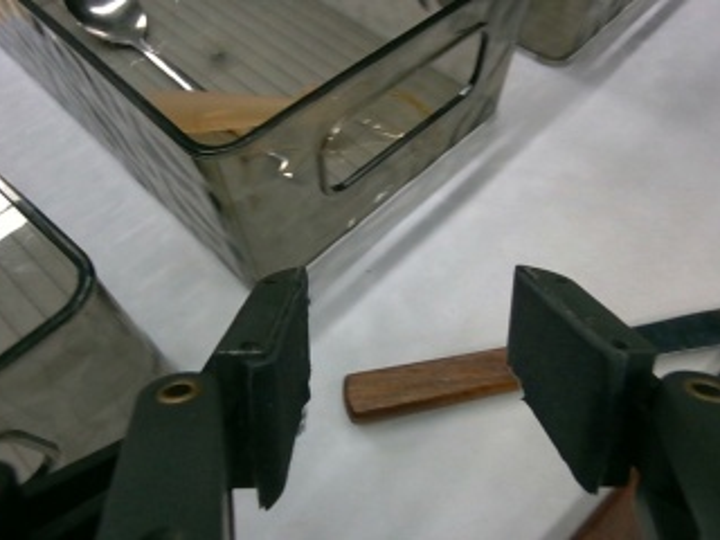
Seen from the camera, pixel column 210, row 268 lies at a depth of 19.3 cm.
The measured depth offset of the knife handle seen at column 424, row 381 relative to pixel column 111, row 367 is 3.7 cm.
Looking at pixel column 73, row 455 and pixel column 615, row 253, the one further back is pixel column 615, row 253.
